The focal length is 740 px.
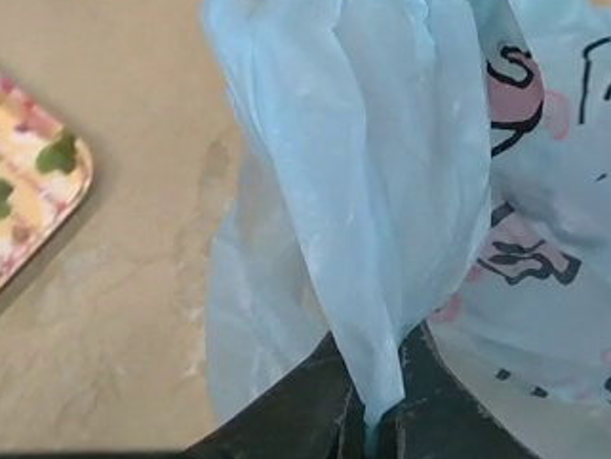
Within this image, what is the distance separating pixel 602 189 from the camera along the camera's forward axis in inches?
7.48

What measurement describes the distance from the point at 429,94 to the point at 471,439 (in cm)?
5.9

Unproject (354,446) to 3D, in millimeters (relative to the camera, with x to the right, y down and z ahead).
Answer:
(6, 23, 81)

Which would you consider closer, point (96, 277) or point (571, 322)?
point (571, 322)

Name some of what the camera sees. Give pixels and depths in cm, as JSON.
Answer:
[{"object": "handle", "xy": [360, 109], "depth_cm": 11.3}]

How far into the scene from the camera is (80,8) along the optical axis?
0.417 meters

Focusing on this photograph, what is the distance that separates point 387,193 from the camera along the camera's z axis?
0.109 meters

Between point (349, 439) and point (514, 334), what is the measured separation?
0.140 m

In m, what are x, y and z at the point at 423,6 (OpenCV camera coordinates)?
(0.020, -0.038, 0.124)

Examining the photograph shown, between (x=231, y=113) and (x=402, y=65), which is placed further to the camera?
(x=231, y=113)

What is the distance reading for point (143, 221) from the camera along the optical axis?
380 millimetres

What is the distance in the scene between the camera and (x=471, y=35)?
0.123 m

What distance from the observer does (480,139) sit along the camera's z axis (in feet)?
0.385

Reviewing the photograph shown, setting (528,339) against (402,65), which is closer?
(402,65)

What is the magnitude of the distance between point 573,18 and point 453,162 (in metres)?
0.250

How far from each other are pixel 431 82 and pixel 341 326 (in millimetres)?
43

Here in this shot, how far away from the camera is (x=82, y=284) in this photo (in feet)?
1.224

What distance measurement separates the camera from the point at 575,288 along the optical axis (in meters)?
0.187
